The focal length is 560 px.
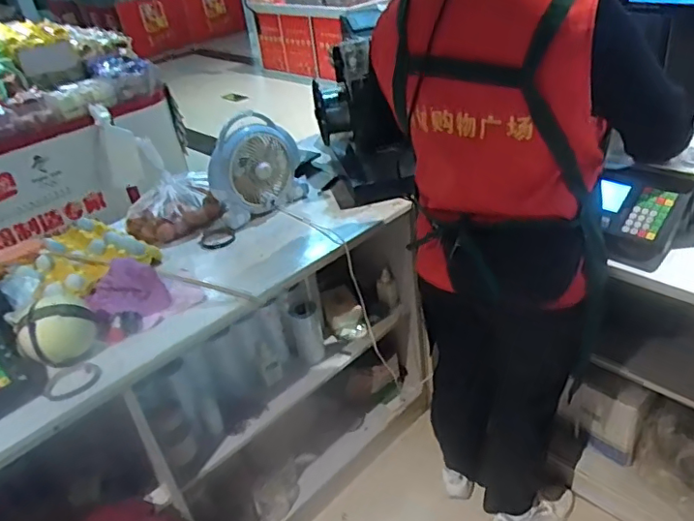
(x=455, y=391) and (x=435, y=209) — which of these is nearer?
(x=435, y=209)

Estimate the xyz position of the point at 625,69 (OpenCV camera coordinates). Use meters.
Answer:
(0.415, -0.285, 0.810)

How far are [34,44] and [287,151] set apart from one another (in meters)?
0.71

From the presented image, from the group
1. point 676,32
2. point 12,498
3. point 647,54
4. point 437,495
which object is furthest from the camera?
point 437,495

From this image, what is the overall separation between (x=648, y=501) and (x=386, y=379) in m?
0.78

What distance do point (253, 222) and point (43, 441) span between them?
0.61 metres

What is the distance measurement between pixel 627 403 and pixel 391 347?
0.67 metres

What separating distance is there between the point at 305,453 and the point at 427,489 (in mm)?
350

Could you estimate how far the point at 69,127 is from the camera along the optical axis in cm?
163.9

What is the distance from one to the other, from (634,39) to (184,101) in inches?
75.86

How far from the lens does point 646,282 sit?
3.475ft

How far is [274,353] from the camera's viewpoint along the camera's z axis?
55.74 inches

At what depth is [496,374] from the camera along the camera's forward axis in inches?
50.92

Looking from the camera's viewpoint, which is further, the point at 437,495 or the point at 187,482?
the point at 437,495

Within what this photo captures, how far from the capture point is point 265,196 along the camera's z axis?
1349 millimetres

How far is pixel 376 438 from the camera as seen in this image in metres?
1.70

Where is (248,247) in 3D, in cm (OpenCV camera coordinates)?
(-22.3, -3.0, 129.6)

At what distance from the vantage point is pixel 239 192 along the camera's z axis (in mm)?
1309

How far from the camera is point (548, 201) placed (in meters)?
0.93

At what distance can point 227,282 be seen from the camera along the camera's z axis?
4.015 feet

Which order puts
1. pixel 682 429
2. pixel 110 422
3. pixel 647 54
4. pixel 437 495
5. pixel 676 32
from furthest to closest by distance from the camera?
pixel 437 495
pixel 682 429
pixel 676 32
pixel 110 422
pixel 647 54

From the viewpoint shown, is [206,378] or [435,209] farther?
[206,378]

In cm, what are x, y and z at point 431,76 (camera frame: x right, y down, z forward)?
(13.2, -28.9, 87.5)
